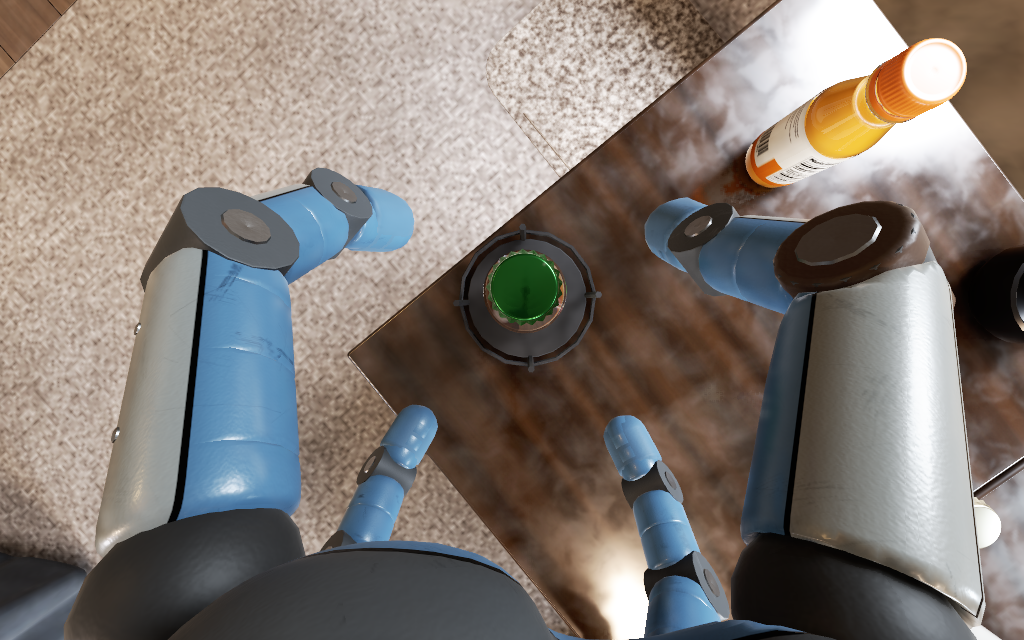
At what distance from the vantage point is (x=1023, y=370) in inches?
15.13

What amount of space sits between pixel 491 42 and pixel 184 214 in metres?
0.953

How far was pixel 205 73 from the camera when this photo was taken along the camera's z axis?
33.52 inches

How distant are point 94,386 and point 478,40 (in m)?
1.186

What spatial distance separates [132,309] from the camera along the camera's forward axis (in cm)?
88.9

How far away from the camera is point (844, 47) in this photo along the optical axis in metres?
0.373

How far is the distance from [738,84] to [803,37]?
7.4 cm

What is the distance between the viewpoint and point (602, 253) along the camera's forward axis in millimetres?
392

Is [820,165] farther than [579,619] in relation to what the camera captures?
No

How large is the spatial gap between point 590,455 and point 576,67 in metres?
0.801

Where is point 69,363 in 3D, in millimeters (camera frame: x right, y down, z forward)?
(-1038, 102, 902)

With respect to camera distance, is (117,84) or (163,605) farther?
(117,84)

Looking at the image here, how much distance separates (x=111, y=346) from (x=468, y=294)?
1027 millimetres

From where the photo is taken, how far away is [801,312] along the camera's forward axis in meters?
0.067

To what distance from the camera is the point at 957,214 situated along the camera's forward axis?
378 millimetres

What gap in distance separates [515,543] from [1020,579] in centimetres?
52.2

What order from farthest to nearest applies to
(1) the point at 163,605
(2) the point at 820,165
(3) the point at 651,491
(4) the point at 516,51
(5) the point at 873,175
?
(4) the point at 516,51 > (5) the point at 873,175 > (2) the point at 820,165 > (3) the point at 651,491 > (1) the point at 163,605

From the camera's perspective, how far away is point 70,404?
90.7 centimetres

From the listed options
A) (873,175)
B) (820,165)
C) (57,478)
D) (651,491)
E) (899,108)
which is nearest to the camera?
(651,491)

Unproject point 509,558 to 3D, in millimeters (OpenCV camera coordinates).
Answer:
(-6, 554, 892)

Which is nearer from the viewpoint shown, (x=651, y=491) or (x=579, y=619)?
(x=651, y=491)

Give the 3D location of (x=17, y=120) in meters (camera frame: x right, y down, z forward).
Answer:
(-1.122, -0.453, 0.872)

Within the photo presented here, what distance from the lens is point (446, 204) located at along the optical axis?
85.0 centimetres
